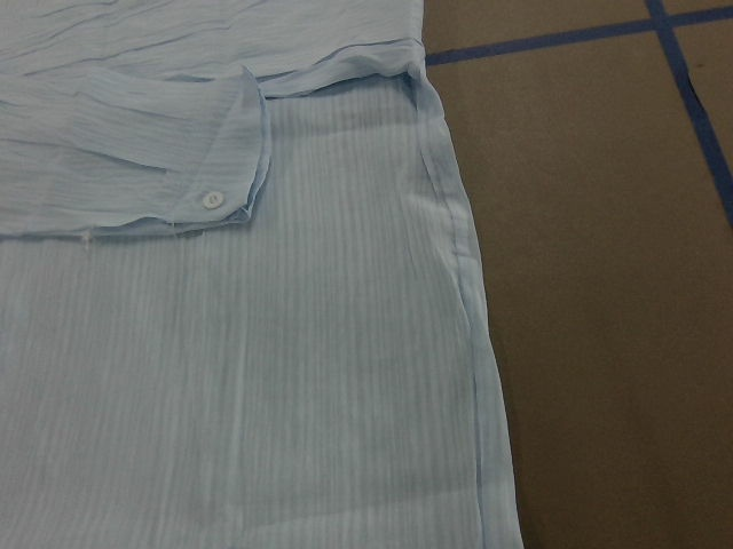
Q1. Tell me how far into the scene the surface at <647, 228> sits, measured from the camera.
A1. 27.7 cm

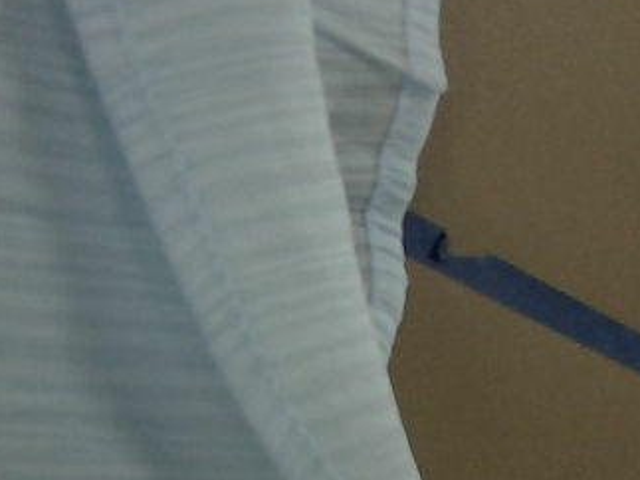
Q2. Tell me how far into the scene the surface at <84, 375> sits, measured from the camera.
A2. 16.1 cm

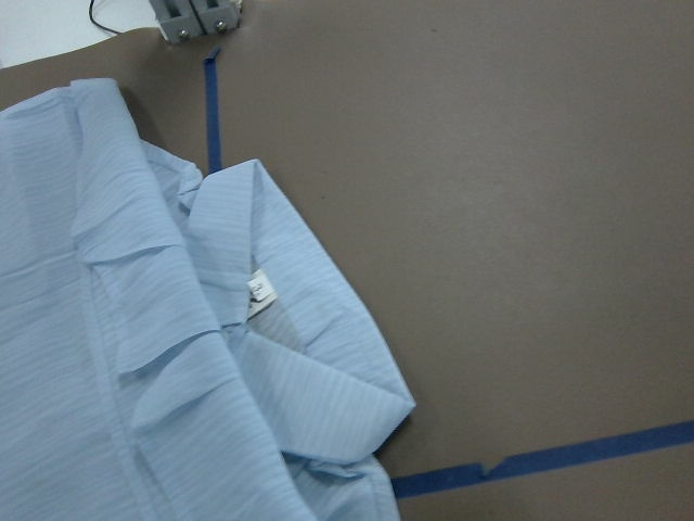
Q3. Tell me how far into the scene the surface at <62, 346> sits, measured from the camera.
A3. 31.6 cm

